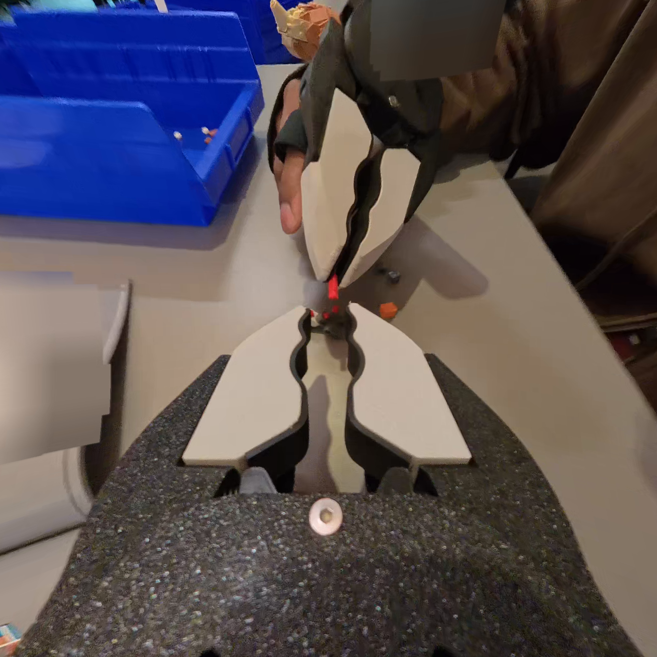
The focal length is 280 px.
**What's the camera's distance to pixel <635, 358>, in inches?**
Approximately 7.7 in.

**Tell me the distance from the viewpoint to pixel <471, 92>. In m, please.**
Approximately 0.263 m.

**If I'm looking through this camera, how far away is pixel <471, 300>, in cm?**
Approximately 21.9 cm.

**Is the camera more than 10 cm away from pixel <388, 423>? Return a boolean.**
False

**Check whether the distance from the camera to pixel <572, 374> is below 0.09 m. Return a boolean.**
False

